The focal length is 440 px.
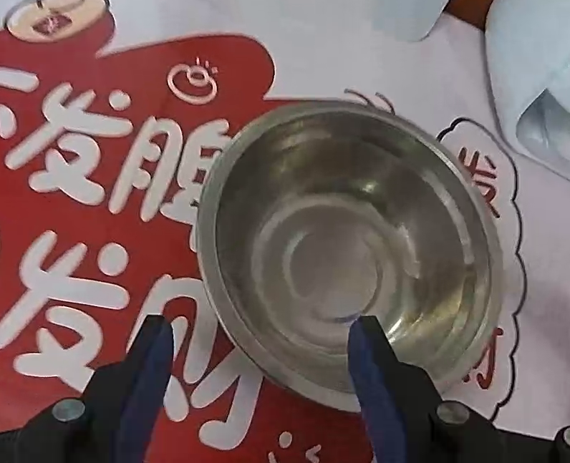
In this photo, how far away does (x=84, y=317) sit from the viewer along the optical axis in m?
0.196

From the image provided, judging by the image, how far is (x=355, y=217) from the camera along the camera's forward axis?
248 millimetres

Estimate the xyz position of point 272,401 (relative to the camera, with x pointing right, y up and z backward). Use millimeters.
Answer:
(-5, -83, -205)

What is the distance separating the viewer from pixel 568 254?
0.292 m

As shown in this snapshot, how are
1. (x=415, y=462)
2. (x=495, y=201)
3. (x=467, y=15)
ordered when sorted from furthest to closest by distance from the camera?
(x=467, y=15) → (x=495, y=201) → (x=415, y=462)

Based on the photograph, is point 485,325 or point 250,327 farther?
point 485,325

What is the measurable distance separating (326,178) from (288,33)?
13.6 centimetres

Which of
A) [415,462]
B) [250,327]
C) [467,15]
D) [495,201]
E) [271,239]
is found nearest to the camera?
[415,462]

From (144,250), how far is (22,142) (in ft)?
0.334

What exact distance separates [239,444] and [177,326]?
65mm

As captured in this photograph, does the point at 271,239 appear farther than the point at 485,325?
Yes

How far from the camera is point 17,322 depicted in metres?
0.185

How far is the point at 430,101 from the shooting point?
1.024 ft

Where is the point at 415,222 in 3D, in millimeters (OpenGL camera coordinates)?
(74, 5, -243)

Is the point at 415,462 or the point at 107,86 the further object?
the point at 107,86

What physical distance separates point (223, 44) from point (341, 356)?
0.712ft

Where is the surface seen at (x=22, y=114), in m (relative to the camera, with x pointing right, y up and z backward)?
(-0.159, 0.071, -0.227)

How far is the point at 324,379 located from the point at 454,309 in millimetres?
79

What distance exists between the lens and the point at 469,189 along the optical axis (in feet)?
0.728

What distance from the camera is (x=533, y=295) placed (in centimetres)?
26.8

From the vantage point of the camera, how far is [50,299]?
0.640 feet

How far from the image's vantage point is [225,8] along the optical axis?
0.300 meters

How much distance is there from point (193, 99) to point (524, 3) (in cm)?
25.8
